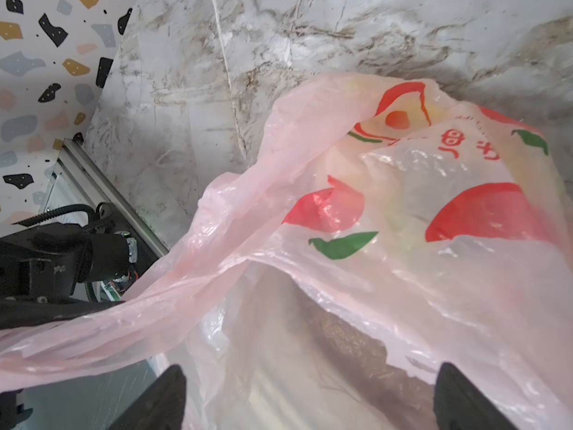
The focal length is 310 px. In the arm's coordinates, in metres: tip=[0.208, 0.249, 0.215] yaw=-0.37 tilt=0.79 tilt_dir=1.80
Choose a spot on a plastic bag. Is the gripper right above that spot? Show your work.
Plastic bag: at (399, 247)
Spot straight below the gripper: (374, 338)
Gap right in the picture ≈ 0.012 m
Gap up in the picture ≈ 0.040 m
Picture right, in the arm's axes = (cos(yaw), sin(yaw)) = (cos(-0.37), sin(-0.37)) = (0.932, -0.362)
Picture up, in the arm's axes = (-sin(yaw), cos(yaw)) = (0.362, 0.932)
Move = gap right * picture right + gap up * picture up = 0.012 * (0.932, -0.362) + 0.040 * (0.362, 0.932) = (0.026, 0.033) m
New position = tip + move = (0.208, 0.249) + (0.026, 0.033) = (0.234, 0.282) m
Distance to move = sqrt(0.026^2 + 0.033^2) = 0.042 m
Lined up (within 0.02 m)? 0.042 >= 0.02, so no
